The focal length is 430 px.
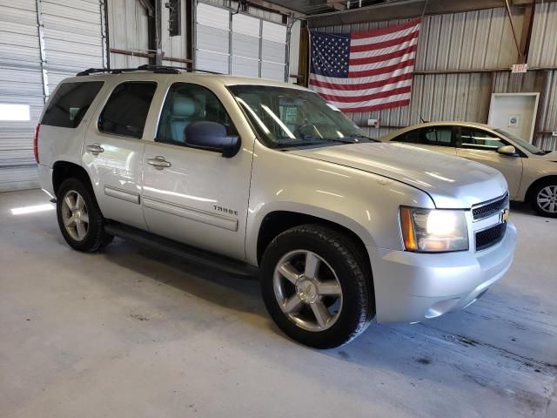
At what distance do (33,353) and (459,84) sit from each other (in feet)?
38.5

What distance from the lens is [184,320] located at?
307cm

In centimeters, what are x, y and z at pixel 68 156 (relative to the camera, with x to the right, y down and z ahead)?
(-203, -51, 415)

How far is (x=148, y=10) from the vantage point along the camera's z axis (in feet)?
32.6

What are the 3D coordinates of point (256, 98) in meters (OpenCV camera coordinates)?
(-0.17, -0.83, 3.24)

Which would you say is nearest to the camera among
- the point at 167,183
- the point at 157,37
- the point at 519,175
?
the point at 167,183

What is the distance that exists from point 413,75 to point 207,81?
1036cm

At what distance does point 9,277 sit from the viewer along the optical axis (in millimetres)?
3768

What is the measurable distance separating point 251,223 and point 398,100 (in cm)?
1076

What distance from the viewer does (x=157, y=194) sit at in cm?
341

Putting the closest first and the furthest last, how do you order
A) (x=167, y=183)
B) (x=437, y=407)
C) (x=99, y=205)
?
1. (x=437, y=407)
2. (x=167, y=183)
3. (x=99, y=205)

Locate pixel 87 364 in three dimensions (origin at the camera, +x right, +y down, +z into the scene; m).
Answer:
(-1.11, 0.90, 2.49)

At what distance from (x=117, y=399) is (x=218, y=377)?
535 millimetres

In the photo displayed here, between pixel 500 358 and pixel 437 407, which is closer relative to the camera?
pixel 437 407

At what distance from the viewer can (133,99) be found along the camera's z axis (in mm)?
3744

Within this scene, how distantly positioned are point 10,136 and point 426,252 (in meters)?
8.34

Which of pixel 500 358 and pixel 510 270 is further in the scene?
pixel 510 270

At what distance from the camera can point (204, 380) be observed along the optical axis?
2381 millimetres

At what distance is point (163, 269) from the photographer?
4.05m

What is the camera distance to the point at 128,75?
12.8ft

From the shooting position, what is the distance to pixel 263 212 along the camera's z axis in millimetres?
2801

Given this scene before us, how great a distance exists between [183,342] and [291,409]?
0.91 meters

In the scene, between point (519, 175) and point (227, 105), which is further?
point (519, 175)
